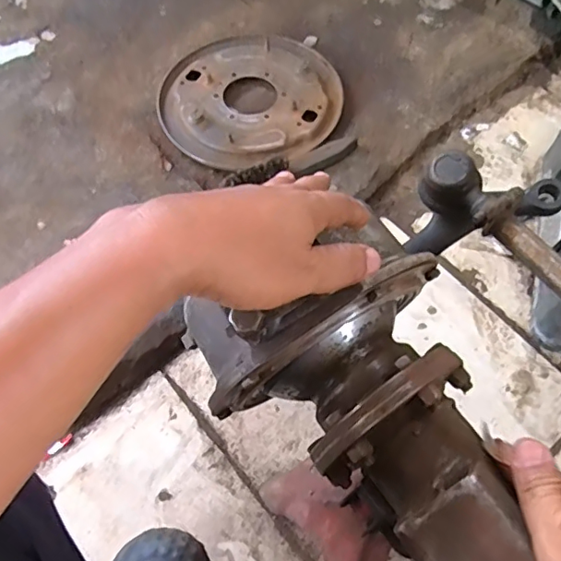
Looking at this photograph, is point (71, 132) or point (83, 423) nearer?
point (83, 423)

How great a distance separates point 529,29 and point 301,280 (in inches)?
34.51

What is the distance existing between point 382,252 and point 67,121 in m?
0.694

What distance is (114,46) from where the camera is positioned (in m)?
0.927

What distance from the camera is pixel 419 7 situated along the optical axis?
0.973m

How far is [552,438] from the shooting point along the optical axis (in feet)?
2.175

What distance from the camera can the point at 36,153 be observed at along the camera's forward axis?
0.856 m

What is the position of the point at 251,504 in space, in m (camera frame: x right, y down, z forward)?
(-0.034, 0.262, 0.626)

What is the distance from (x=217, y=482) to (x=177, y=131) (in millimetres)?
529

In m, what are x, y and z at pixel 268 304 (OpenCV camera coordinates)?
(-0.006, 0.012, 0.268)

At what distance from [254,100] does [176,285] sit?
713mm

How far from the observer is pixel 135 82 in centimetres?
90.1

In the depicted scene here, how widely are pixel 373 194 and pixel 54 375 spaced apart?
66.1cm

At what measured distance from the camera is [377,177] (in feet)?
2.674

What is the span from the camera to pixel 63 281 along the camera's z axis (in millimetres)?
216

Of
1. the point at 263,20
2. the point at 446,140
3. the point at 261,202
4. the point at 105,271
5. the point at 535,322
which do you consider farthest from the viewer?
the point at 263,20

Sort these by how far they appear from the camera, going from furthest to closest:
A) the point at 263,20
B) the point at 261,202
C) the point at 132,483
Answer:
the point at 263,20 > the point at 132,483 > the point at 261,202

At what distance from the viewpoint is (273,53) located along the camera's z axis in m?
0.891

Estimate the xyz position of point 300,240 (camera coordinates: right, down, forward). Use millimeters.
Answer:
(10, -20, 263)

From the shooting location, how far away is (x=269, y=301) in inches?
10.46

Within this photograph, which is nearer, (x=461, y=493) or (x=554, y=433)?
(x=461, y=493)

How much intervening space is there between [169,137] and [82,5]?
0.339m

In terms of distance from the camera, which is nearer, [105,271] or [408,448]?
[105,271]
